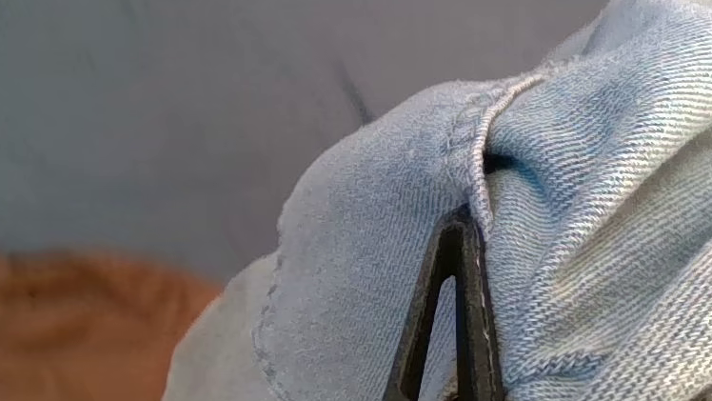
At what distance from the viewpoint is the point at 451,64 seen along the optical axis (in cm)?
81.5

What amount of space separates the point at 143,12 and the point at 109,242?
0.258m

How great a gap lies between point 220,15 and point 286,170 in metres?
0.195

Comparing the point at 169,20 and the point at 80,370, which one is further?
the point at 169,20

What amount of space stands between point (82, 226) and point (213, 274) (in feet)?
0.369

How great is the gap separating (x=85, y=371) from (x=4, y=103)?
0.250 metres

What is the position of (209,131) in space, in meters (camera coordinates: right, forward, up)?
(-0.140, 0.643, 0.066)

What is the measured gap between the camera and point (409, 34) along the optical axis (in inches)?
31.99

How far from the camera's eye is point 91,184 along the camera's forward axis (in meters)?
0.574

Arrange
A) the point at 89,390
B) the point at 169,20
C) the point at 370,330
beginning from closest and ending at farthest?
1. the point at 370,330
2. the point at 89,390
3. the point at 169,20

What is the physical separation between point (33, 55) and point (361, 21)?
35.8 cm

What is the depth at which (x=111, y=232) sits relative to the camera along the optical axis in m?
0.557

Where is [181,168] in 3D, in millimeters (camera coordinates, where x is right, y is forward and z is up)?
(-160, 611, 29)

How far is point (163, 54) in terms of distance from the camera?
2.181 feet

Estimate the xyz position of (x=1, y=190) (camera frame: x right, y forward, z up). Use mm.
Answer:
(-283, 545, 7)

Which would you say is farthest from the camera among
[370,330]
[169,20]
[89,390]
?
[169,20]

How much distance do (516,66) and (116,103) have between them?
1.694 feet

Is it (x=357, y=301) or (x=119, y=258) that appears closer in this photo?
(x=357, y=301)

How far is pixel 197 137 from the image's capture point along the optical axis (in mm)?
633

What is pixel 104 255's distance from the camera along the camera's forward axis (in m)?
0.540

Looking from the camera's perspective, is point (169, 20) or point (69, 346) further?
point (169, 20)

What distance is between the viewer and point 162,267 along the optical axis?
0.551 m

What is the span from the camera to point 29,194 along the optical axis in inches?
21.71
